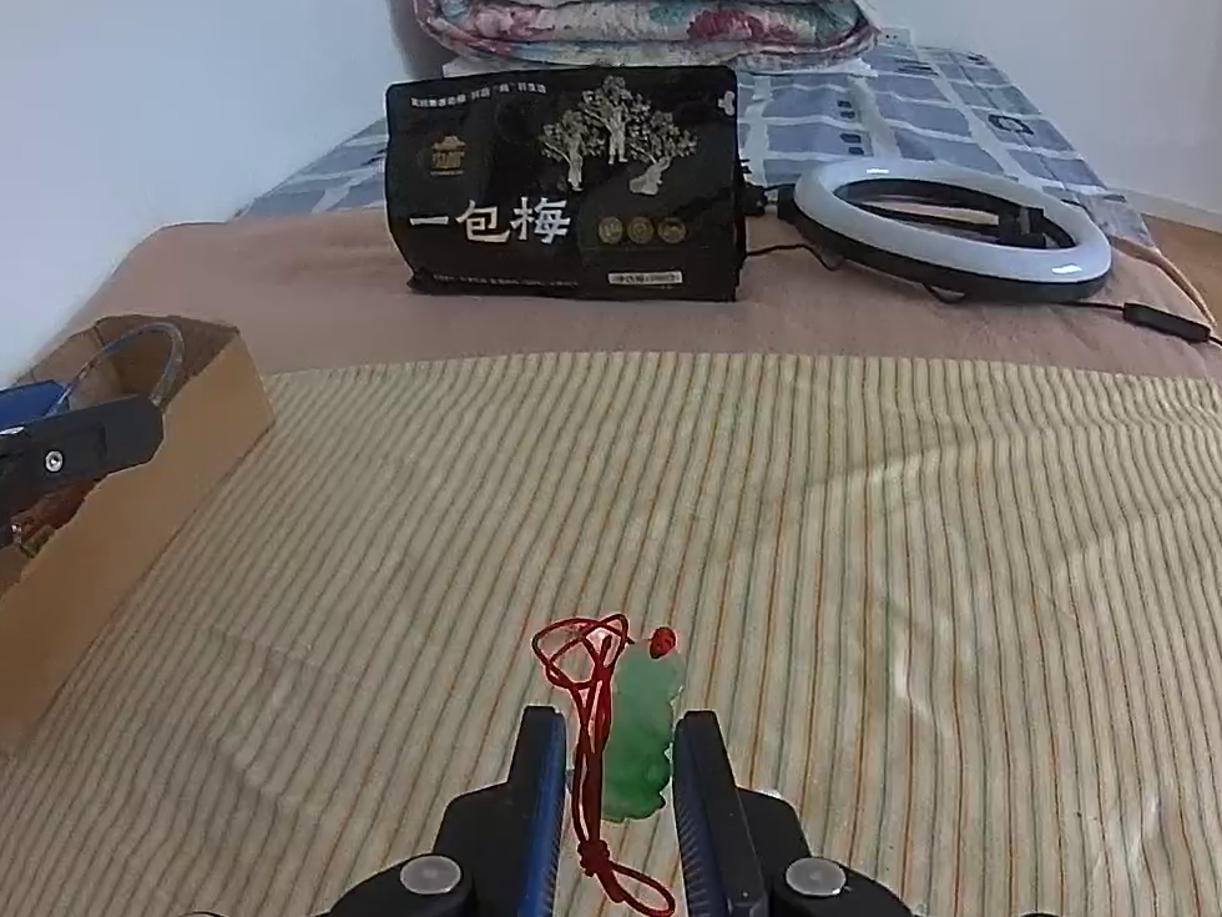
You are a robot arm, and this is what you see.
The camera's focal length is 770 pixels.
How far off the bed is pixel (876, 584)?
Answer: 0.000m
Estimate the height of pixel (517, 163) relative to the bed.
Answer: 0.085m
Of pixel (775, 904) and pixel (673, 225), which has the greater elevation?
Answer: pixel (775, 904)
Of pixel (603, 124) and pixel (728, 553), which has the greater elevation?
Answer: pixel (603, 124)
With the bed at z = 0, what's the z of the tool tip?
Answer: 0.121m
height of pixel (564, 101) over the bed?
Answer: 0.123m
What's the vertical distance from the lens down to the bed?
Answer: 0.238m
